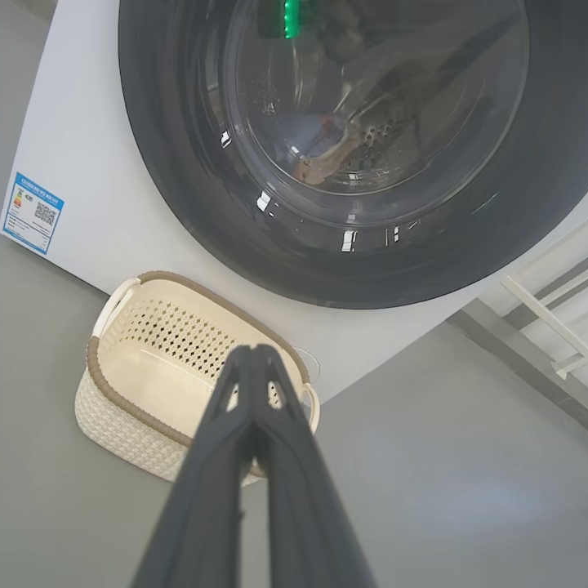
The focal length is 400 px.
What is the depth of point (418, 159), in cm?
44.4
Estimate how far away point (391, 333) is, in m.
0.569
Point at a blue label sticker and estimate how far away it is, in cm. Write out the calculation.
Position in the image: (33, 207)
Edges: (8, 205), (56, 223)
Span in the image = √((56 - 8)² + (223 - 205)²) = 51 px
Actual span ≈ 7.0 cm
Depth = focal length · actual span / span in the image = 400 · 7.0 / 51 = 54.9 cm
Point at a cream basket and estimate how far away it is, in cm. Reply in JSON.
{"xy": [171, 327], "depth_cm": 59.0}
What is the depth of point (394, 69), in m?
0.406
